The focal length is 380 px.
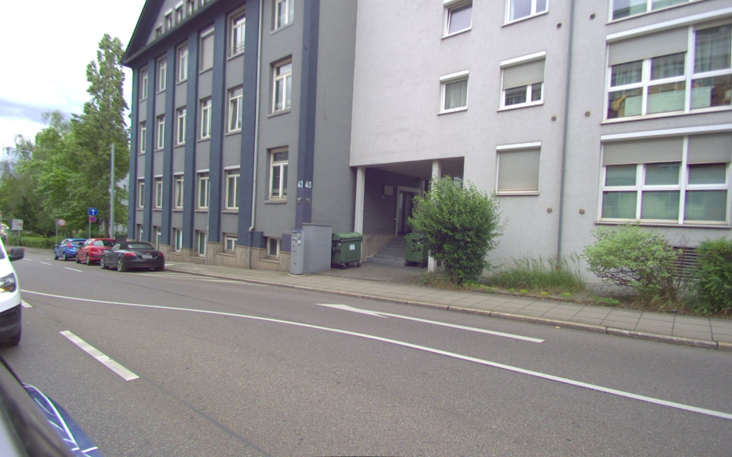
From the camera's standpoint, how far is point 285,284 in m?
12.4

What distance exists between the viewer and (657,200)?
10044mm

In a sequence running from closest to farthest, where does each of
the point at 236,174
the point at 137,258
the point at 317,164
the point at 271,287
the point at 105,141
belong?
the point at 271,287 → the point at 317,164 → the point at 137,258 → the point at 236,174 → the point at 105,141

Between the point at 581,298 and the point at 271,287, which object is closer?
the point at 581,298

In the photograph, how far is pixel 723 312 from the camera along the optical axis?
23.6ft

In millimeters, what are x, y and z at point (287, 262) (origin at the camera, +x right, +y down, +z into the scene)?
(-2981, 1386, 15495)

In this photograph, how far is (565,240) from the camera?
11.2m

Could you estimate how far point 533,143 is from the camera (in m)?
11.8

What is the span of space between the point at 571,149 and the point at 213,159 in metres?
16.2

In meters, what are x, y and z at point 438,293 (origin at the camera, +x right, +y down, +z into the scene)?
(2.06, 1.70, 10.07)

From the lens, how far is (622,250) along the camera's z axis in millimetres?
8241

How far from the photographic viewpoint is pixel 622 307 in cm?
801

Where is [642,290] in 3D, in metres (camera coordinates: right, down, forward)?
(6.09, 1.33, 8.21)

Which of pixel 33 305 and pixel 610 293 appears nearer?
pixel 33 305

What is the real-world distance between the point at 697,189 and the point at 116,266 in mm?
20713

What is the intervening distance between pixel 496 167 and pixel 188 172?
16.8 meters

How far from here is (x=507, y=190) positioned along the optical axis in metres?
12.5

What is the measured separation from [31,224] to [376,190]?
211ft

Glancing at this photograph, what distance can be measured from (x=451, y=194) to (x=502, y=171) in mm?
2852

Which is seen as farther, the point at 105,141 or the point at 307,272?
the point at 105,141

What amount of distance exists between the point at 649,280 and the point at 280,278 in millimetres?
10878

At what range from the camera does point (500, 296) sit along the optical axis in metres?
9.41

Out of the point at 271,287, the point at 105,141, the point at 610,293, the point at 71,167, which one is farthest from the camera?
the point at 71,167
